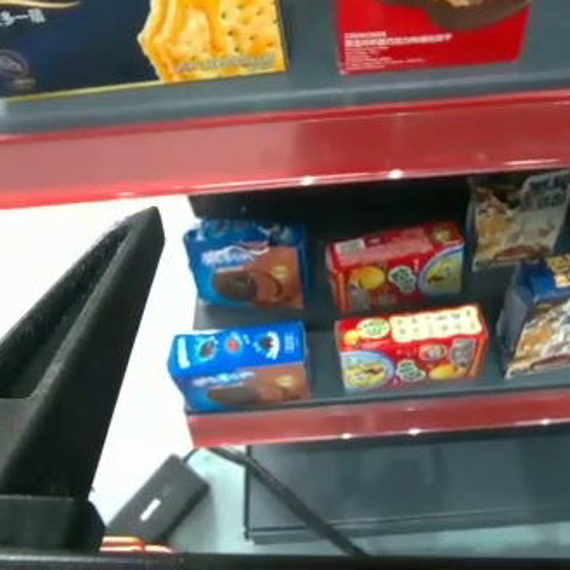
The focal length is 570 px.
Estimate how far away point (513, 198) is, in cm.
60.5
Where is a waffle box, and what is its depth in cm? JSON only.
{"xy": [432, 4], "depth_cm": 27.0}
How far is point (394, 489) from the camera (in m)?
0.963
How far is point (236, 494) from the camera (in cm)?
100.6
